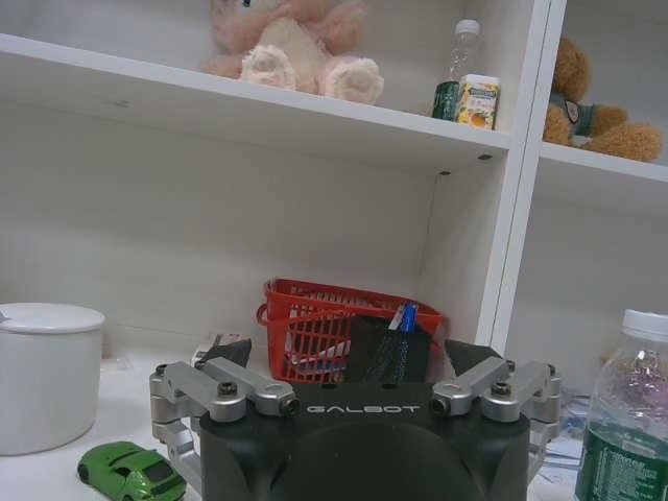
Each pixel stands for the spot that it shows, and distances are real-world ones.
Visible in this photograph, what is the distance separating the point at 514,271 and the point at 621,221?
421mm

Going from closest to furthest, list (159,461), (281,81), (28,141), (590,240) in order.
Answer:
(159,461)
(281,81)
(28,141)
(590,240)

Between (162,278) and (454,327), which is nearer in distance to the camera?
(454,327)

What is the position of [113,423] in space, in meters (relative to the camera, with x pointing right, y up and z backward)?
(-0.193, -0.152, -0.363)

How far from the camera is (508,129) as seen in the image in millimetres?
476

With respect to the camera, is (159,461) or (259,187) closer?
(159,461)

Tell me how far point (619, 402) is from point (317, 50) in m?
0.53

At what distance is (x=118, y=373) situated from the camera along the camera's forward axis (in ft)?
1.55

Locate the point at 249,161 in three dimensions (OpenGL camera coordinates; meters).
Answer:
(-0.130, 0.153, -0.672)

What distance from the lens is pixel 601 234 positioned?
2.418 ft

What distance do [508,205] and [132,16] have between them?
2.089 feet

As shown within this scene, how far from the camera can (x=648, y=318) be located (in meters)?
0.29

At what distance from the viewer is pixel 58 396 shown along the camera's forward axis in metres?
0.31

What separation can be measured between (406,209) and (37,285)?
615 millimetres

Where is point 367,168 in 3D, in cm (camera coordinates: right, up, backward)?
(6.5, 14.4, -68.9)

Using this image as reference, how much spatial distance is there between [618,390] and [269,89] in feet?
1.36

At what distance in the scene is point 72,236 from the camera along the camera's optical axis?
0.65m

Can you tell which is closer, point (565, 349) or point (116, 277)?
point (116, 277)

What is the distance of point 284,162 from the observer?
0.68 metres

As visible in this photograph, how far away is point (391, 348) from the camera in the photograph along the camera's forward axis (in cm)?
43.5

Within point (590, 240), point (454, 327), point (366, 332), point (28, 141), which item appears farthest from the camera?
point (590, 240)

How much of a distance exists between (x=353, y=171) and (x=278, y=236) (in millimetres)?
166

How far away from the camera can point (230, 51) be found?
0.63 meters
